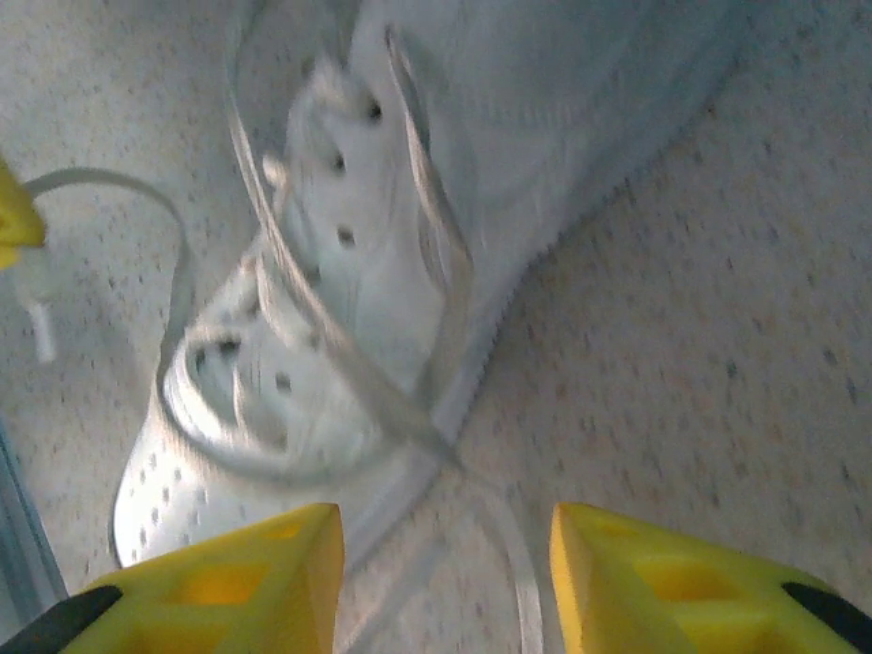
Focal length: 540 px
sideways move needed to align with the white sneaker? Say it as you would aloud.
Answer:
Three centimetres left.
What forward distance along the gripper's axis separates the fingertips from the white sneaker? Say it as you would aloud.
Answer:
Four centimetres.
